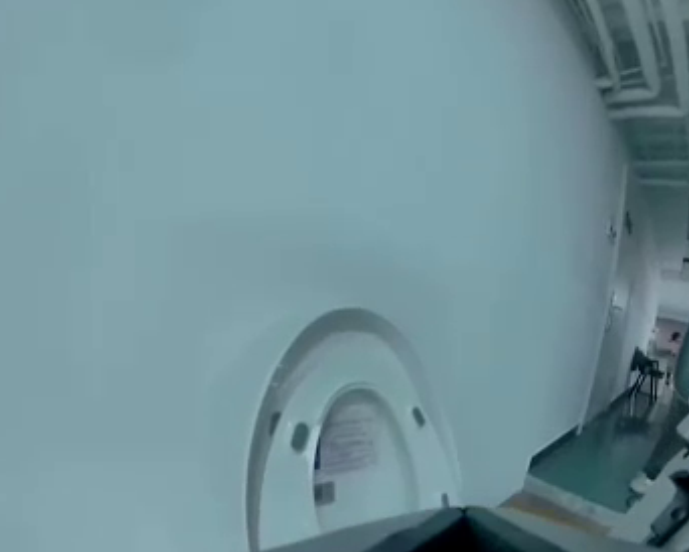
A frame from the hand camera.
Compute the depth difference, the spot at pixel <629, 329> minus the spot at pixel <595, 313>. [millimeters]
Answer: 721mm.
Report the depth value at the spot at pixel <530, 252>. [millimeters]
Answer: 973mm.
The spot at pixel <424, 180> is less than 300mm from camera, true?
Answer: No.
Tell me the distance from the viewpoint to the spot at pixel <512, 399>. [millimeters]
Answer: 966mm.
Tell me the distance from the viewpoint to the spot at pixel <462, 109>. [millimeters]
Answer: 748mm.
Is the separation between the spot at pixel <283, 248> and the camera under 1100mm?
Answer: Yes.
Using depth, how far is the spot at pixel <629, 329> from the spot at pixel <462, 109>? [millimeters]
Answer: 3119mm.
